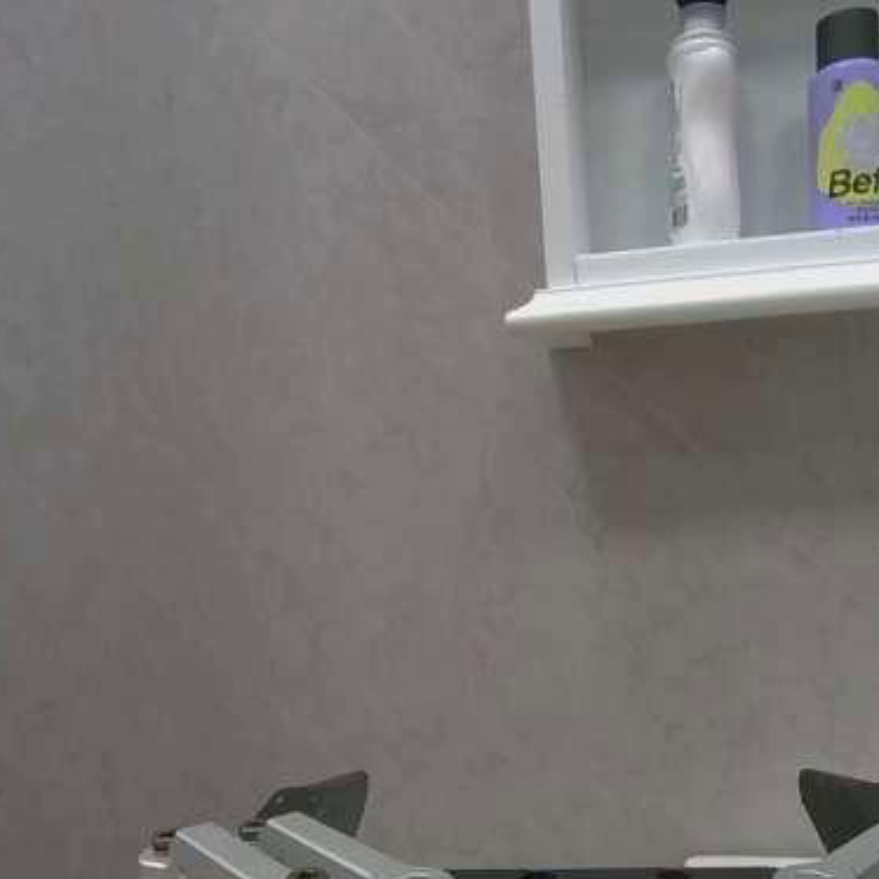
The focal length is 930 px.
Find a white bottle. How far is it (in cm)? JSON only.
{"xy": [703, 57], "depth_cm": 52.5}
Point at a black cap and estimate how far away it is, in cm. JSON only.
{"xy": [844, 34], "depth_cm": 51.0}
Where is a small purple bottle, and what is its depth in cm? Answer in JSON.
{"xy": [849, 88], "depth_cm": 51.1}
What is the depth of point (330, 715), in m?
0.722
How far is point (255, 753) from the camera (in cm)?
74.0
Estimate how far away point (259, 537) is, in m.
0.708
